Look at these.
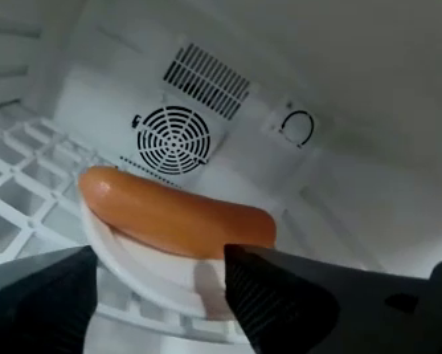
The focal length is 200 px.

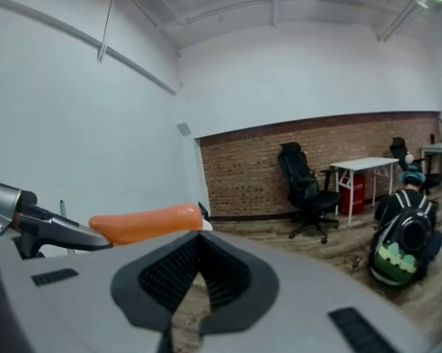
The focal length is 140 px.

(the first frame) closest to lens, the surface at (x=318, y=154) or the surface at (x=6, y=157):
surface at (x=6, y=157)
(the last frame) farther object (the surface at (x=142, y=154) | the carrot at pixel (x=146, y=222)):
surface at (x=142, y=154)
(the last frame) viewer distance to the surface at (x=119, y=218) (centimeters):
16
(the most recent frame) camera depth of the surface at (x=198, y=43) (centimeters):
170
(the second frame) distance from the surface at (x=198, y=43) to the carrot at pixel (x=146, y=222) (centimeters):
279
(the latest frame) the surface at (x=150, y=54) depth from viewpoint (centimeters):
112
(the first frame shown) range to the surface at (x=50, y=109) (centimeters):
16
